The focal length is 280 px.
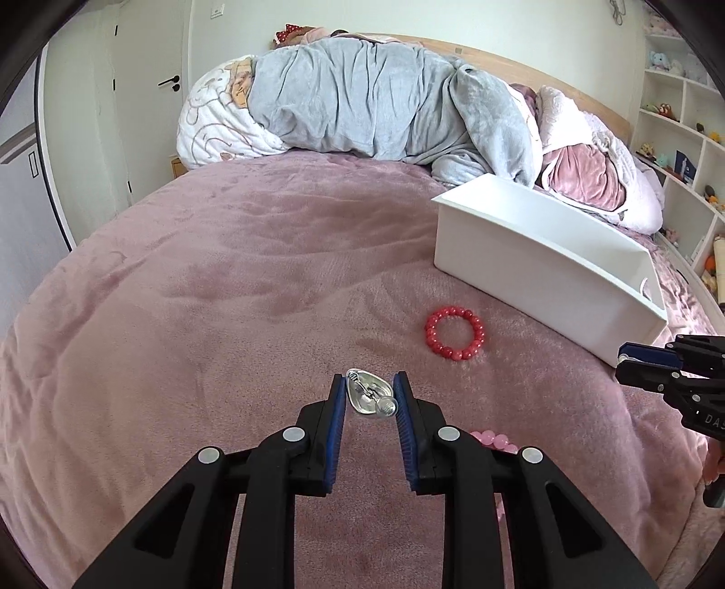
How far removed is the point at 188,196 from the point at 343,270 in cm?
39.9

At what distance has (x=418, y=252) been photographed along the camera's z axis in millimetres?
370

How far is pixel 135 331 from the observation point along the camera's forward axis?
0.742ft

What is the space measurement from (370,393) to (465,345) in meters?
0.17

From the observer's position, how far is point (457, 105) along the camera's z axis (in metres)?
0.53

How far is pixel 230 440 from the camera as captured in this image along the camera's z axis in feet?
0.57

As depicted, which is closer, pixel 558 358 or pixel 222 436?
pixel 222 436

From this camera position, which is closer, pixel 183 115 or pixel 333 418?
pixel 333 418

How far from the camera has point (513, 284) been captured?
0.28 m

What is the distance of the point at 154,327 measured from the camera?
236 millimetres

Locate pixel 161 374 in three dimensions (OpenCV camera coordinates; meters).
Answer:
(-0.187, 0.057, 0.201)

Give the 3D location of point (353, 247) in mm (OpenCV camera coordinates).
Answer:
(-16, -91, 382)

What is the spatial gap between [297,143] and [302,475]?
2.845ft

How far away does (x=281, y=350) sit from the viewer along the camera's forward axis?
0.792 ft

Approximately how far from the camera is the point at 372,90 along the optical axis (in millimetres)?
586

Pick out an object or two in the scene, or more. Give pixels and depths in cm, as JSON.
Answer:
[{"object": "silver earring", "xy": [368, 398], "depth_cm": 11.5}, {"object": "pink blanket", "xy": [204, 294], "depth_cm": 28.2}, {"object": "grey duvet", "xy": [385, 99], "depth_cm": 59.9}]

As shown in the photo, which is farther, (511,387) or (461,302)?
(461,302)

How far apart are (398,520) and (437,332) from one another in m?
0.18
